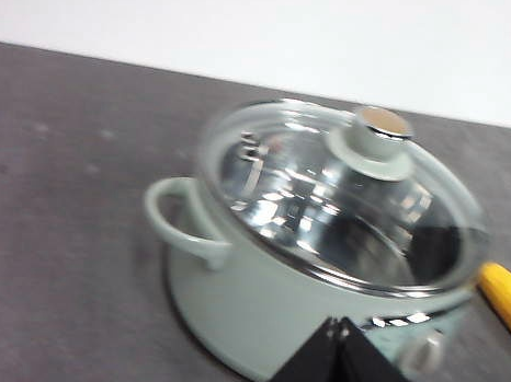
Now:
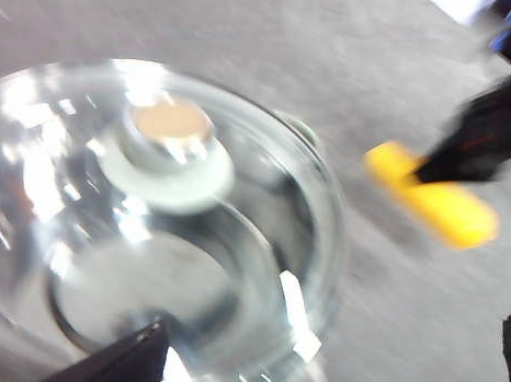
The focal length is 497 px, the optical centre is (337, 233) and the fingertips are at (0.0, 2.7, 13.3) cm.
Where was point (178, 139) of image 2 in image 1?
[385, 130]
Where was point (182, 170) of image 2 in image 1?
[380, 152]
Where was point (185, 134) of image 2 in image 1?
[390, 130]
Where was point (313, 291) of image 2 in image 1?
[446, 284]
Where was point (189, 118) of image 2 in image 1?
[395, 125]
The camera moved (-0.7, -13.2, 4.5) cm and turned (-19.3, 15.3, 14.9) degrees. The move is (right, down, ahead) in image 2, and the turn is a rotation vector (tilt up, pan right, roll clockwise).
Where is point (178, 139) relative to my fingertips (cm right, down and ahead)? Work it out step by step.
Match in image 1: (385, 130)
Lens distortion: small
With the camera's turn undone = (385, 130) rotated by (19.3, -15.3, -14.9) degrees = (191, -61)
Disparity in y = -61 - 139 = -200 px
Pixels from centre = -61 - 233 = -294 px
Depth = (focal length × move down - pixels from centre × move ahead) / disparity = (497 × (-13.2) - (-294) × 4.5) / (-200) = (-6560.4 - (-1323)) / (-200) = -5237.4 / (-200) = 26.2 cm
Right of the camera = (x - centre x) × depth / focal length = (178 - 337) × 26.2 / 497 = -8.4 cm
Down from the camera = (y - centre y) × depth / focal length = (139 - 233) × 26.2 / 497 = -5.0 cm
From the fingertips = (right, down, depth) - fingertips = (-8.4, -5.0, 26.2) - (0.0, 2.7, 13.3) = (-8.4, -7.7, 12.9) cm
Between the fingers? no
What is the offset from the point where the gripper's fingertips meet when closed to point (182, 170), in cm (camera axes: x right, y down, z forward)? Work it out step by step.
Match in image 1: (380, 152)
Lens distortion: small
With the camera's turn undone = (380, 152) rotated by (19.3, -15.3, -14.9) degrees = (193, -31)
Disparity in y = -31 - 170 = -201 px
Pixels from centre = -31 - 233 = -264 px
Depth = (focal length × move down - pixels from centre × move ahead) / disparity = (497 × (-13.2) - (-264) × 4.5) / (-201) = (-6560.4 - (-1188)) / (-201) = -5372.4 / (-201) = 26.7 cm
Right of the camera = (x - centre x) × depth / focal length = (182 - 337) × 26.7 / 497 = -8.3 cm
Down from the camera = (y - centre y) × depth / focal length = (170 - 233) × 26.7 / 497 = -3.4 cm
From the fingertips = (right, down, depth) - fingertips = (-8.3, -3.4, 26.7) - (0.0, 2.7, 13.3) = (-8.3, -6.1, 13.4) cm
Between the fingers? no
